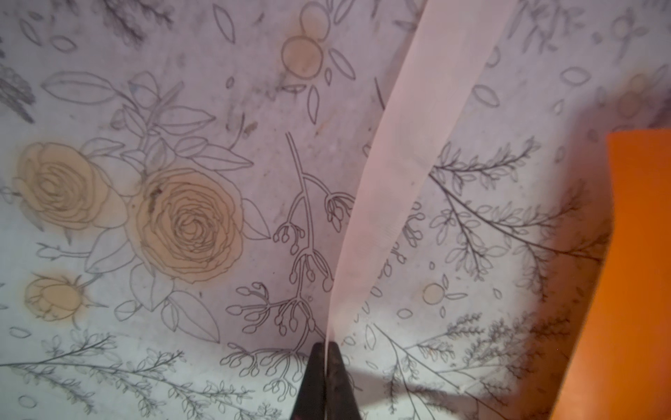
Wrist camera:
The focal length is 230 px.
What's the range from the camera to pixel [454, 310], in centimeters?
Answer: Around 9.8 cm.
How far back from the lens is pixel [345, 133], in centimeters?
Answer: Around 7.9 cm.
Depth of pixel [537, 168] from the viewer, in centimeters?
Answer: Around 8.7 cm.
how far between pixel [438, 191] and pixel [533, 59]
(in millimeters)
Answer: Around 50 mm.
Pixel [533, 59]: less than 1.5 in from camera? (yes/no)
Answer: No.
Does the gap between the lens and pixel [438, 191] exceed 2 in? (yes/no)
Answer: Yes.
